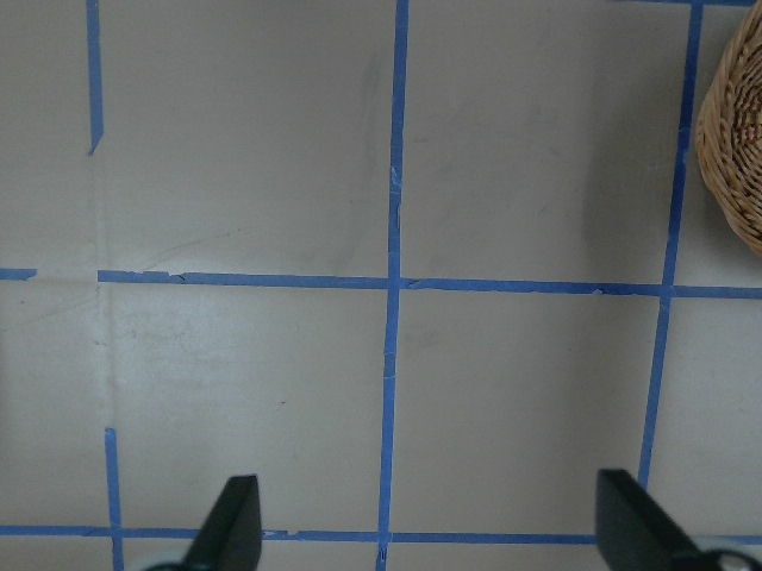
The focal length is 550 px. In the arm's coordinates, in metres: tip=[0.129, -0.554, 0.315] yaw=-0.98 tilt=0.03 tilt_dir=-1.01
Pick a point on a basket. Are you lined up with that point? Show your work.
Basket: at (729, 125)
Spot straight below the gripper: (390, 316)
Offset right in the image ~ 0.235 m
Offset up in the image ~ 0.140 m
Image right, in the arm's axes = (cos(yaw), sin(yaw)) = (cos(-0.98), sin(-0.98)) = (0.557, -0.830)
Image up, in the arm's axes = (-sin(yaw), cos(yaw)) = (0.830, 0.557)
Move = offset right * image right + offset up * image up = 0.235 * (0.557, -0.830) + 0.140 * (0.830, 0.557) = (0.247, -0.117) m
Target = tip + move = (0.129, -0.554) + (0.247, -0.117) = (0.376, -0.671) m
Distance to move = sqrt(0.247**2 + (-0.117)**2) = 0.273 m
Lined up (within 0.02 m)? 0.273 >= 0.02, so no
